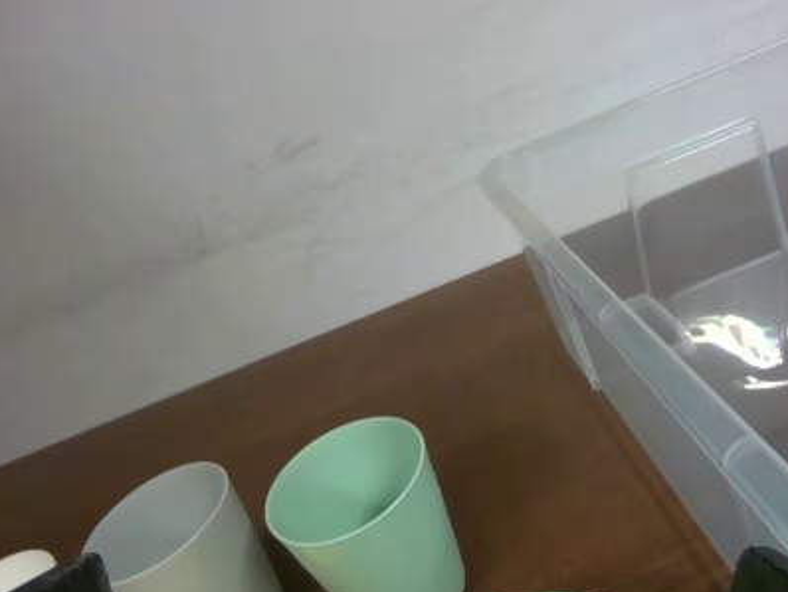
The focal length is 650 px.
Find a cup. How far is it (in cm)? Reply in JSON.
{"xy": [355, 505], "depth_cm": 32.8}
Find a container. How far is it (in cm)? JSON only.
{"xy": [787, 224], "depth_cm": 44.8}
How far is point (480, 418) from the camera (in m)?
0.43
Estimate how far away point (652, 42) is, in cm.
55.2
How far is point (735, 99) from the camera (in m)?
0.41
